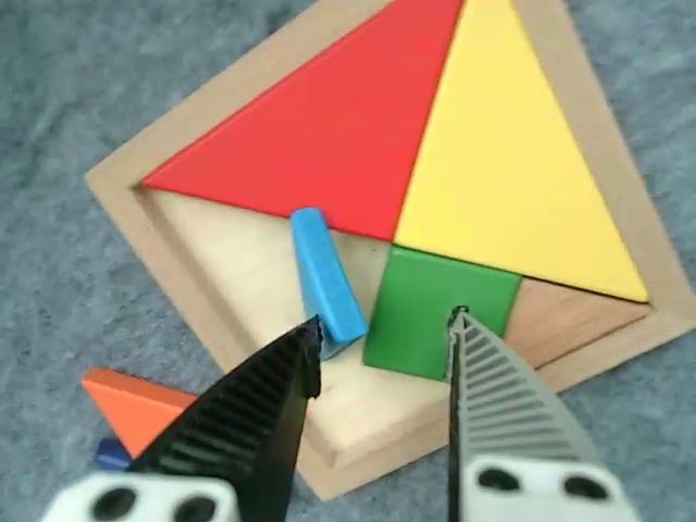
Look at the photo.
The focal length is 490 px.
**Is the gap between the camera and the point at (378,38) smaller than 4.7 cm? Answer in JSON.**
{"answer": false}

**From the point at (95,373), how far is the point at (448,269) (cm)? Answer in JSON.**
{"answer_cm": 11.3}

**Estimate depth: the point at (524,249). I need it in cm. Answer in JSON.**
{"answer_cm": 12.5}

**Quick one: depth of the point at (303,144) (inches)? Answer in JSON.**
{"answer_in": 4.8}

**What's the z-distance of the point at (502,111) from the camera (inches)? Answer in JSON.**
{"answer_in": 4.6}

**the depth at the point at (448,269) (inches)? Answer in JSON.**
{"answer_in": 5.0}

